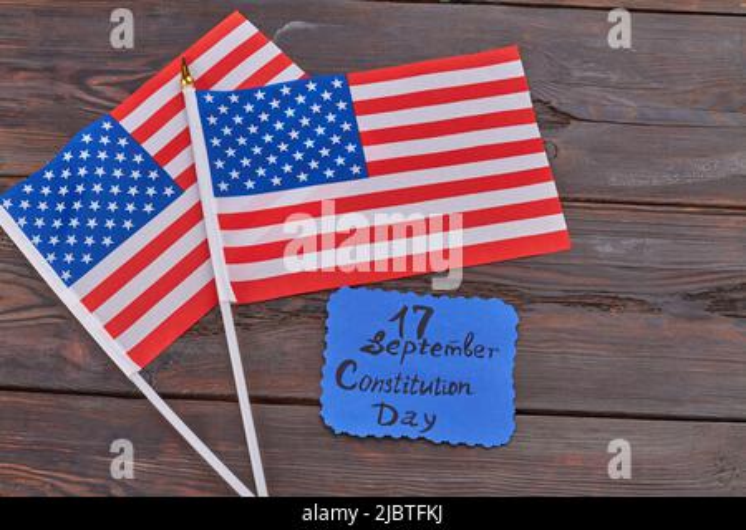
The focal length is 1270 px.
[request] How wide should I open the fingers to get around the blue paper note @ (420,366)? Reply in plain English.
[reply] 8.4 centimetres wide.
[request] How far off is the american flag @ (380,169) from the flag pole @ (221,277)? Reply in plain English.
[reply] Straight line: 8.5 centimetres.
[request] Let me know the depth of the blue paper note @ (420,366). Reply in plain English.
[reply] Roughly 56.4 centimetres.
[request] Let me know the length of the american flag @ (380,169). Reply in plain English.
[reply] Best guess, 14.8 centimetres.
